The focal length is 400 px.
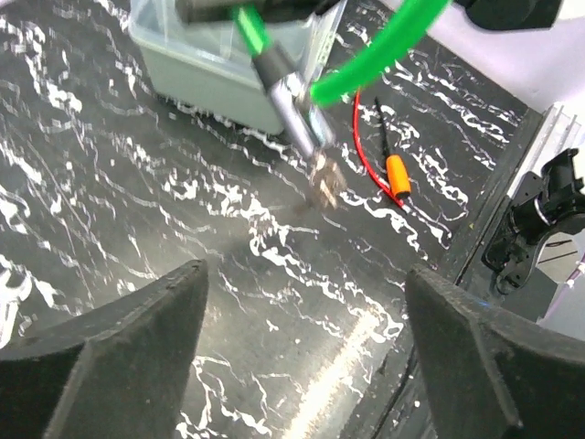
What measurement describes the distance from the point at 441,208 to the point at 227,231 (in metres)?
0.31

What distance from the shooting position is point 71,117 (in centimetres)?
51.6

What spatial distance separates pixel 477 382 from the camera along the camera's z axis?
0.08 meters

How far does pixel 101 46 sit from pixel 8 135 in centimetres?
17.9

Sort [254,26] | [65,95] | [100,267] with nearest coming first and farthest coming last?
[254,26] < [100,267] < [65,95]

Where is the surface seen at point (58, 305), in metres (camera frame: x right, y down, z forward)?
(-0.247, 0.091, 0.427)

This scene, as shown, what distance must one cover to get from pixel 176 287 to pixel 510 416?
3.48 inches

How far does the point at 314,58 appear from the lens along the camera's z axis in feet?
1.53

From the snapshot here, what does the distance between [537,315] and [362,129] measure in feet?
1.20

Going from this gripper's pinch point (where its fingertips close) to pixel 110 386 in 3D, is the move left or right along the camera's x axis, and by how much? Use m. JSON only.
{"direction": "left", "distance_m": 0.041}

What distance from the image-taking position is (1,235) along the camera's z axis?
1.457 ft

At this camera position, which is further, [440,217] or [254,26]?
[440,217]

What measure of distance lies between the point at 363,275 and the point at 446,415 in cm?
40.9

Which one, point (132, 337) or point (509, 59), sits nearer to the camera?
point (132, 337)

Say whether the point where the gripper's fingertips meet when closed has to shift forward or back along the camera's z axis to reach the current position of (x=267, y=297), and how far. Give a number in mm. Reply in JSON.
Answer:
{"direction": "forward", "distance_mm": 323}

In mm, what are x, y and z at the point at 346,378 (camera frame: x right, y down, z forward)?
(63, 183, 452)

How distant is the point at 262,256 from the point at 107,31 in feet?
1.32

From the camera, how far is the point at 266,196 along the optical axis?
0.52m

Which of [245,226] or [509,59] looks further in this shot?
[509,59]

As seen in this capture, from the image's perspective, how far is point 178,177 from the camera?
511 millimetres

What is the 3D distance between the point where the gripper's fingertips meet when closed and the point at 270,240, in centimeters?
35.4

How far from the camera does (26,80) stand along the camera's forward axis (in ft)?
1.72

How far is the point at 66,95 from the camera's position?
0.53 metres

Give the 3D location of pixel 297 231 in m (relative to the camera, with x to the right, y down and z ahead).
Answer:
(0.007, 0.016, 0.513)

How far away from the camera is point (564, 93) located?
691mm

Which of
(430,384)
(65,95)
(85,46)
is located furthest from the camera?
(85,46)

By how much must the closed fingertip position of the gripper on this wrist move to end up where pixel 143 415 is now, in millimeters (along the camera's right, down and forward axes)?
(-40, 27, -55)
